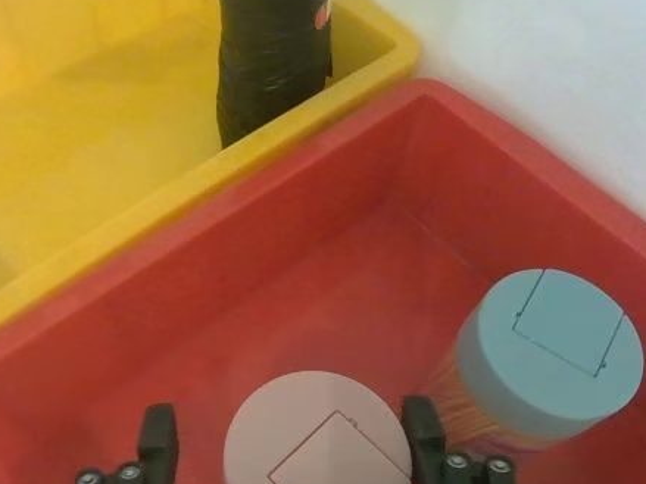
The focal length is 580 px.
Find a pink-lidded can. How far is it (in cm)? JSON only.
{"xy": [315, 467], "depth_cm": 14.9}
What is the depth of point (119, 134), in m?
0.31
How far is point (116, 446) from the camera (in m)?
0.23
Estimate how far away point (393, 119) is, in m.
0.24
